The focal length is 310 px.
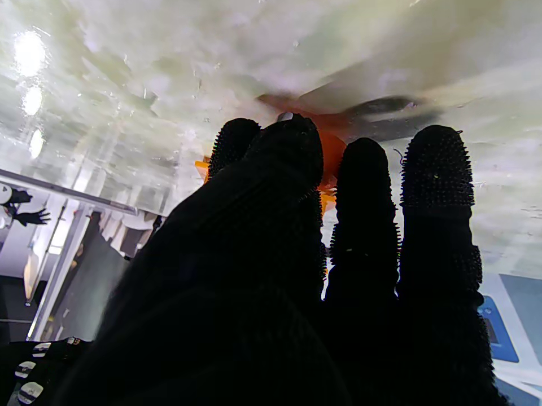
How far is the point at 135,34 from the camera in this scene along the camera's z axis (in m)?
0.094

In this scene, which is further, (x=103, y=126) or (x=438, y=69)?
(x=103, y=126)

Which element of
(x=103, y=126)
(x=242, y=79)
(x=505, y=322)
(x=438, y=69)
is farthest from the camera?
(x=505, y=322)

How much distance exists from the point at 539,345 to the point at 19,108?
0.697 metres

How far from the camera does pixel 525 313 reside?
0.486 metres

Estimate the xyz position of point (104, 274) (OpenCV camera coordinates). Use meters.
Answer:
(-0.950, 0.411, 1.804)

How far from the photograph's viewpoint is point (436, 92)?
84mm

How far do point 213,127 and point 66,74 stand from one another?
6.5 centimetres

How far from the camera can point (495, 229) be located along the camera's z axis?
0.651 ft

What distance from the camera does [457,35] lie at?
65 millimetres

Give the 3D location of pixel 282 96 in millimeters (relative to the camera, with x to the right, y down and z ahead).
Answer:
(4, -37, 107)

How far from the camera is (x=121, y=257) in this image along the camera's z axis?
5.674ft

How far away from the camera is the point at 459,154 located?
3.67 inches

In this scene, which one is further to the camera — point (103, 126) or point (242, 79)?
point (103, 126)

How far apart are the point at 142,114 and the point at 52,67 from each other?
0.039m

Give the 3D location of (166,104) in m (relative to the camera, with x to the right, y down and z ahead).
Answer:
(-0.047, -0.044, 0.140)

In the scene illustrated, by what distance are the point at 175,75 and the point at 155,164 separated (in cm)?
16.2

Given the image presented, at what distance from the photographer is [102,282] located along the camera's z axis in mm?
1774

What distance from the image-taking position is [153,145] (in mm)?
210

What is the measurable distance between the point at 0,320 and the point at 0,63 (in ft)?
16.383

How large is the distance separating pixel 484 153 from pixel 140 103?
146 millimetres

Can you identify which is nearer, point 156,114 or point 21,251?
point 156,114

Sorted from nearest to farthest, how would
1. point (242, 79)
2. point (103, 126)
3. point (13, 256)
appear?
point (242, 79) → point (103, 126) → point (13, 256)
